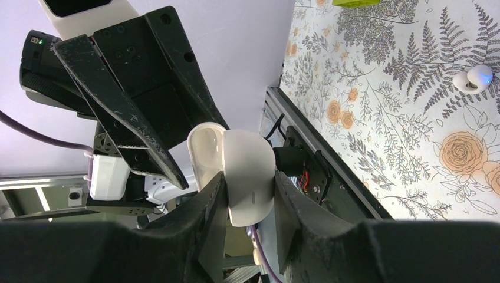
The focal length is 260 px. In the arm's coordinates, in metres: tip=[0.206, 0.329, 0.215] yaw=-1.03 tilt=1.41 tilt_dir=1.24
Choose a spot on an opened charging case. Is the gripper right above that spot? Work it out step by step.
Opened charging case: pixel (250, 171)
Spot straight below the gripper: (251, 175)
Offset right in the image ≈ 0.026 m
Offset up in the image ≈ 0.007 m
Image right, in the arm's axes = (cos(yaw), sin(yaw)) = (cos(-1.03), sin(-1.03)) = (0.515, -0.857)
Image up, in the arm's axes = (-sin(yaw), cos(yaw)) = (0.857, 0.515)
Move = offset right · image right + offset up · image up = 0.026 · (0.515, -0.857) + 0.007 · (0.857, 0.515) = (0.019, -0.019) m
Goal = tip + move = (0.206, 0.329) + (0.019, -0.019) = (0.225, 0.310) m
Distance to move = √(0.019² + (-0.019)²) = 0.027 m
Lined up (within 0.02 m)? 0.027 ≥ 0.02, so no
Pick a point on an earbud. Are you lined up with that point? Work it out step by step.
Earbud: pixel (473, 78)
Spot straight below the gripper: (251, 175)
Offset right in the image ≈ -0.015 m, ignoring height (the point only appears right of the landing spot because of the viewpoint)
Offset up in the image ≈ 0.071 m
Image right, in the arm's axes = (cos(yaw), sin(yaw)) = (cos(-1.03), sin(-1.03)) = (0.515, -0.857)
Image up, in the arm's axes = (-sin(yaw), cos(yaw)) = (0.857, 0.515)
Move = offset right · image right + offset up · image up = -0.015 · (0.515, -0.857) + 0.071 · (0.857, 0.515) = (0.053, 0.049) m
Goal = tip + move = (0.206, 0.329) + (0.053, 0.049) = (0.259, 0.378) m
Distance to move = √(0.053² + 0.049²) = 0.072 m
Lined up (within 0.02 m)? 0.072 ≥ 0.02, so no
